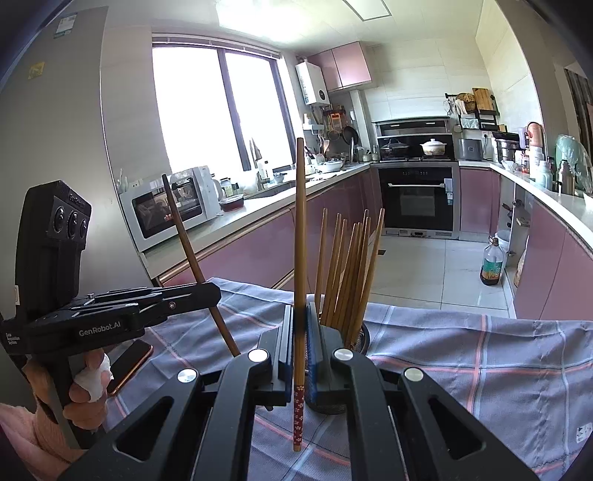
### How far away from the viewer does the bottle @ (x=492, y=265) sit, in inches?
45.9 inches.

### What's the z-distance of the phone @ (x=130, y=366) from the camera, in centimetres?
31.9 centimetres.

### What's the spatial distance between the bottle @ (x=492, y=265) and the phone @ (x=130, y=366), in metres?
1.903 metres.

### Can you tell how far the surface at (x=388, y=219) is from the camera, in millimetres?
2261 millimetres.

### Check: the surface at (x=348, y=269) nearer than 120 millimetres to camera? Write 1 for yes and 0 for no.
0

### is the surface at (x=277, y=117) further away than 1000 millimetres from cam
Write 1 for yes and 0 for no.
1

